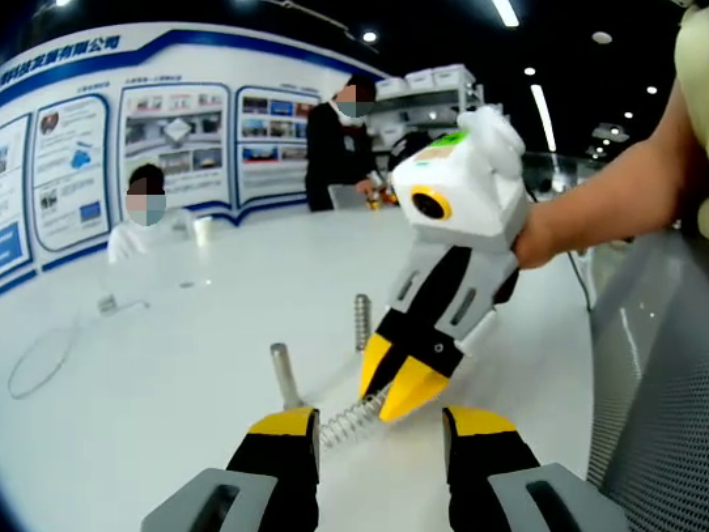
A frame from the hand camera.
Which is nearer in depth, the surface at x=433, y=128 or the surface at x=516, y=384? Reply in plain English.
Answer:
Of the surface at x=433, y=128 and the surface at x=516, y=384, the lower depth value goes to the surface at x=516, y=384.
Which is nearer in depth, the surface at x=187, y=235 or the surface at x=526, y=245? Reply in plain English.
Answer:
Of the surface at x=187, y=235 and the surface at x=526, y=245, the lower depth value goes to the surface at x=526, y=245.
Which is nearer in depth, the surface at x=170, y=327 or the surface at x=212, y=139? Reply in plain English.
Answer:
Of the surface at x=170, y=327 and the surface at x=212, y=139, the lower depth value goes to the surface at x=170, y=327.
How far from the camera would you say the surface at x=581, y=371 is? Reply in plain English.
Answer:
Seen from the camera, the surface at x=581, y=371 lies at a depth of 18.4 centimeters.
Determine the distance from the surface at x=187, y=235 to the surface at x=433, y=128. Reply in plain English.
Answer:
The segment joining the surface at x=187, y=235 and the surface at x=433, y=128 has a length of 302.7 centimeters.
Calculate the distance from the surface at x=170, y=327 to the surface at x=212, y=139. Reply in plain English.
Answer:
The vector from the surface at x=170, y=327 to the surface at x=212, y=139 has a length of 212.8 centimeters.
